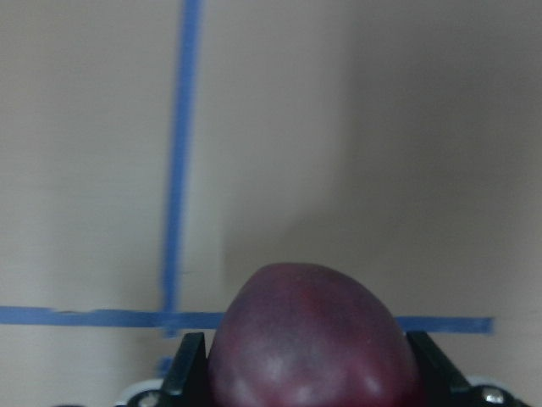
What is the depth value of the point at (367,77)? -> roughly 220 mm
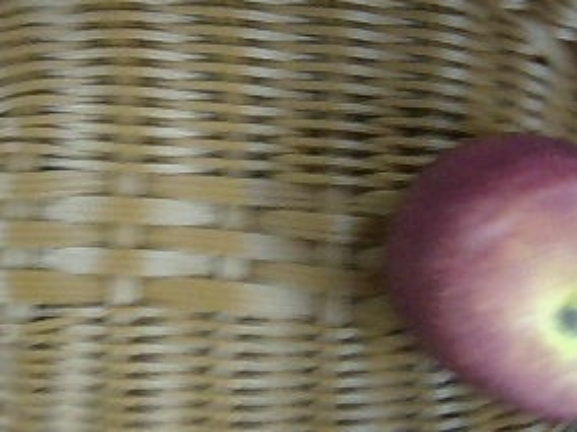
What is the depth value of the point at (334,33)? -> roughly 296 mm
